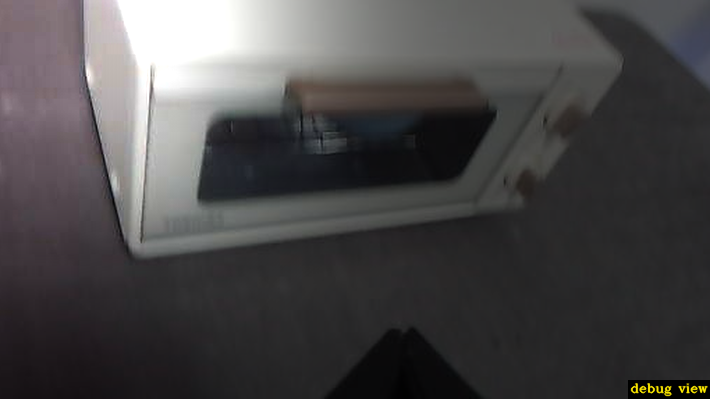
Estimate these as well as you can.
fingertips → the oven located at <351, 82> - 29 centimetres
